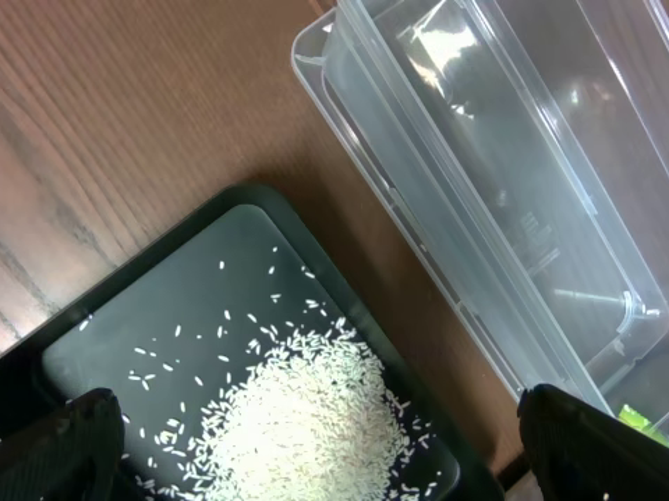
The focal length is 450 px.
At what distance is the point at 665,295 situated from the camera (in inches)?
14.32

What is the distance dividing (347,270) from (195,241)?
0.10m

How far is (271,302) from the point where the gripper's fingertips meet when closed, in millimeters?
197

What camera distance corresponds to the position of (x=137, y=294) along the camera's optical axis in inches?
10.60

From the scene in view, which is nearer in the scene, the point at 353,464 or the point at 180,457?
the point at 180,457

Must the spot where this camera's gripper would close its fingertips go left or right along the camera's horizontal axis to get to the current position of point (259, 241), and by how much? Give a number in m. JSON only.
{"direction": "left", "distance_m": 0.043}

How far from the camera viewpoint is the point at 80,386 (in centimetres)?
26.5

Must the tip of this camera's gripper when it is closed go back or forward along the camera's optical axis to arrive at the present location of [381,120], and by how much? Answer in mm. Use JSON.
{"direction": "forward", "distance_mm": 161}

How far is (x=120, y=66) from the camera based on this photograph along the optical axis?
262 millimetres

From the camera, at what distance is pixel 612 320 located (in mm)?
349

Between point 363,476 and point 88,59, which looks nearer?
point 88,59

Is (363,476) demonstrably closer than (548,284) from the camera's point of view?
Yes

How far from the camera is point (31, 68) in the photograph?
25.1 centimetres

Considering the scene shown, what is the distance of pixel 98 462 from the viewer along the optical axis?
0.08 m

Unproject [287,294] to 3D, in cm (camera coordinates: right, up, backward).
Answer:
(-3.0, -2.8, -29.0)

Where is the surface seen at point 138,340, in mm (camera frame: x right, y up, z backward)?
(-120, -55, -271)

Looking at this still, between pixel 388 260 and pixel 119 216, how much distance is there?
172 mm

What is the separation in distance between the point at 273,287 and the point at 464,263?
0.395 ft

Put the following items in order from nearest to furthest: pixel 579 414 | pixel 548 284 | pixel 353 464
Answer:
1. pixel 579 414
2. pixel 353 464
3. pixel 548 284

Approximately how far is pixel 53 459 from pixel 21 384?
0.769 feet

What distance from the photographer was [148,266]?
0.27 m

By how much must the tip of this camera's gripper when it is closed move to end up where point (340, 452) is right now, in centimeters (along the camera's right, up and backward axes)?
(0.8, -10.3, -20.9)

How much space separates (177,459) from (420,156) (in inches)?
9.22

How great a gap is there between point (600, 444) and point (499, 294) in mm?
183

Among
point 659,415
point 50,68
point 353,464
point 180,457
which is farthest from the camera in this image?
point 659,415

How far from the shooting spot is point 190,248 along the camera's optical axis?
0.28 meters

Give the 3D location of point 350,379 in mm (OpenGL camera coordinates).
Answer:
(10, -86, -303)
